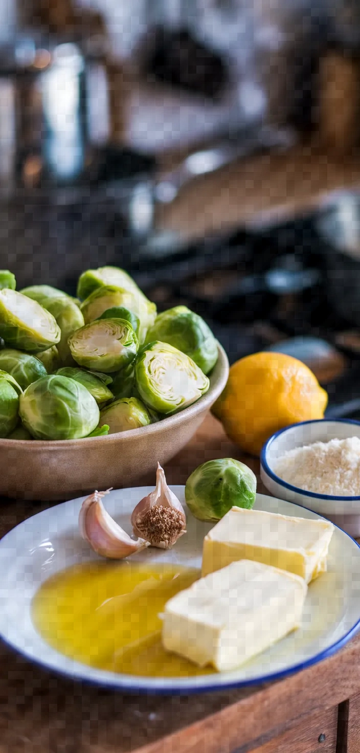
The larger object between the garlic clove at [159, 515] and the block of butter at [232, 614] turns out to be the block of butter.
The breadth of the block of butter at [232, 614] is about 4 centimetres.
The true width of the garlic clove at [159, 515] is 3 centimetres.
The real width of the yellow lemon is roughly 6 centimetres.
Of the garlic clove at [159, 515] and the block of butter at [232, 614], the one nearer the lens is the block of butter.
